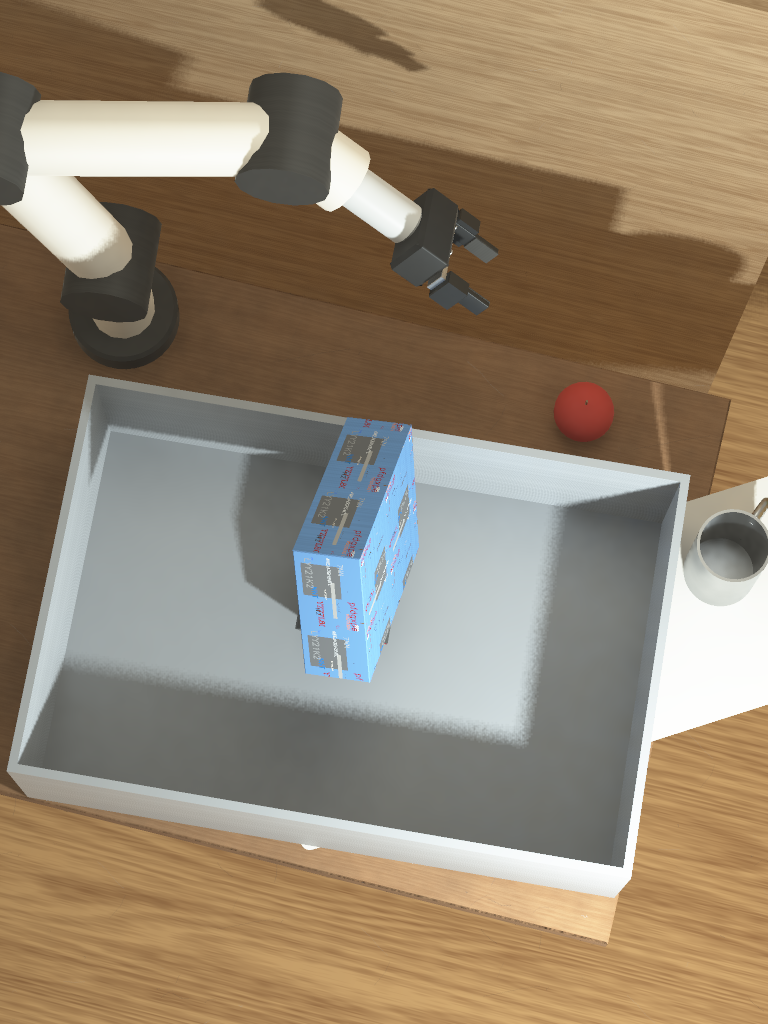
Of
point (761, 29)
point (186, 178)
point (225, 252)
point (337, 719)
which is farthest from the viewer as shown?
point (225, 252)

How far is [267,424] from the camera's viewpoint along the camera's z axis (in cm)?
268.0

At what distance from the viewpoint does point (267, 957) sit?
331.4 centimetres

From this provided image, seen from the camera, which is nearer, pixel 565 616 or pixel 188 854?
pixel 565 616

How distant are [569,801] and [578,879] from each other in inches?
5.09

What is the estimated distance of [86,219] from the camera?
2.530 metres

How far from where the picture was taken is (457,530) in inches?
109.58

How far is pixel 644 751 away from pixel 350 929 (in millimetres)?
867

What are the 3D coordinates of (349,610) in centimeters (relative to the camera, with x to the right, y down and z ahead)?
(-3.2, 9.1, 247.3)

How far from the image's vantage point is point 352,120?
287.9cm

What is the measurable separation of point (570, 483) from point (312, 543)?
14.27 inches

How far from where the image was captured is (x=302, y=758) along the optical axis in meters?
2.723

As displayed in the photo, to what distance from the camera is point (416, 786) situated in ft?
8.913

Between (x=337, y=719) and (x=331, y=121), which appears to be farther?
(x=337, y=719)

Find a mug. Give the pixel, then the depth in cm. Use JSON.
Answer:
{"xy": [727, 556], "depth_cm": 277.8}

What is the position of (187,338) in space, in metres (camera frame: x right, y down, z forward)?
(-0.208, -0.183, 2.836)

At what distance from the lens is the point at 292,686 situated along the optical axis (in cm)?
274.1

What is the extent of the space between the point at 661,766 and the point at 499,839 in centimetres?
71.3
